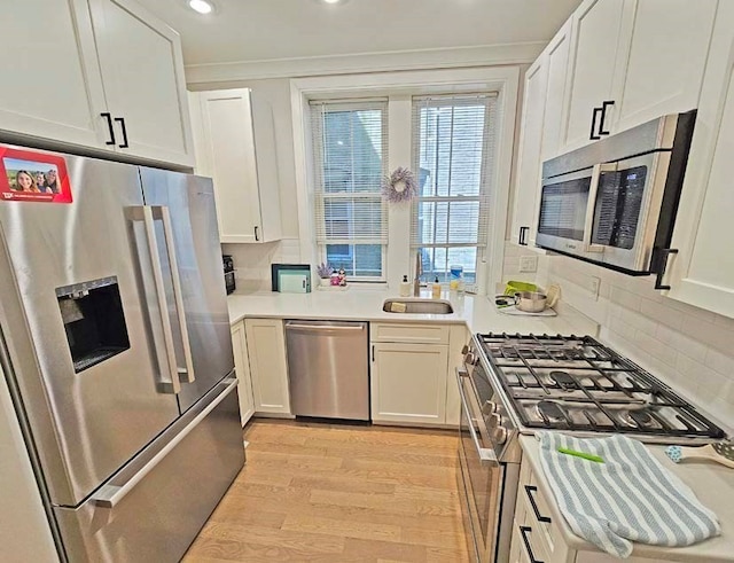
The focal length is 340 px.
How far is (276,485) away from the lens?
79.4 inches

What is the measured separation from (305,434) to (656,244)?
2.29 metres

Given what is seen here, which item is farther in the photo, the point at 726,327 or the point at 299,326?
the point at 299,326

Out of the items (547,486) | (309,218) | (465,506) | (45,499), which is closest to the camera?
(547,486)

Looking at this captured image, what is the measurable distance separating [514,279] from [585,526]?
215 centimetres

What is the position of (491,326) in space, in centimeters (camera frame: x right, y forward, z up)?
(72, 199, -26)

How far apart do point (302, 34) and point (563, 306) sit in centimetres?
233

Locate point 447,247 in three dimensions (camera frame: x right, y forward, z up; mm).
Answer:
(684, 2910, 291)

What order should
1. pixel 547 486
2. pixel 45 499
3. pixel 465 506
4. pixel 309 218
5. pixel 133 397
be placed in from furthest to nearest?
1. pixel 309 218
2. pixel 465 506
3. pixel 133 397
4. pixel 45 499
5. pixel 547 486

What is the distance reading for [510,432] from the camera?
1.07 m

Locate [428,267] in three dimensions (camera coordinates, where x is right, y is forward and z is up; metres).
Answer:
(0.53, 2.98, 0.12)

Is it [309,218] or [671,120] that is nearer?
[671,120]

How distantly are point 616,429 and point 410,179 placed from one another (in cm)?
215

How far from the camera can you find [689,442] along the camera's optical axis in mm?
991

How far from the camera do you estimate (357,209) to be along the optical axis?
2.94 m

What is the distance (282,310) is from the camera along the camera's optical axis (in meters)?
2.42

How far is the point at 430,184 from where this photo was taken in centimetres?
281

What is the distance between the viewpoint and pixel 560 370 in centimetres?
139

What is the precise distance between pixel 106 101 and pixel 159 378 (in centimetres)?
108

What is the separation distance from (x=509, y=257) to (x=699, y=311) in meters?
1.51

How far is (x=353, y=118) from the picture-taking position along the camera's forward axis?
2.78 m

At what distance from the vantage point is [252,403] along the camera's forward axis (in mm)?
2500
